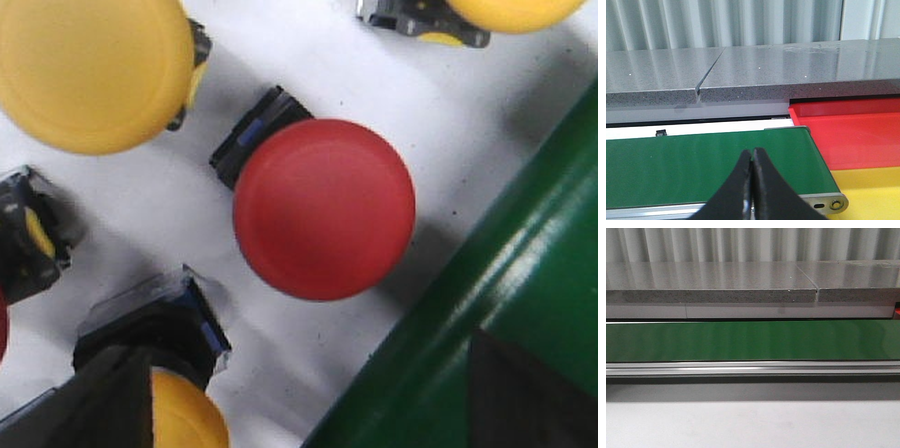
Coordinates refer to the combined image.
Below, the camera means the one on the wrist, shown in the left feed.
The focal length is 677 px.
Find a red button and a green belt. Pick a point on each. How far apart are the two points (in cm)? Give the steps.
Red button: at (324, 209), depth ≈ 13.7 cm
Green belt: at (571, 279), depth ≈ 15.7 cm
Difference across the image ≈ 5.9 cm
Depth difference = 15.7 − 13.7 = 2.0 cm
Total distance = √(difference across the image² + depth difference²) = √(5.9² + 2.0²) = 6.2 cm
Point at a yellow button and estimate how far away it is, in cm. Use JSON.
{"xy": [84, 44], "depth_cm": 12.3}
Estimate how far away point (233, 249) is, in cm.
21.4
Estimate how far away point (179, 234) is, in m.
0.210
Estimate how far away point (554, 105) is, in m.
0.218
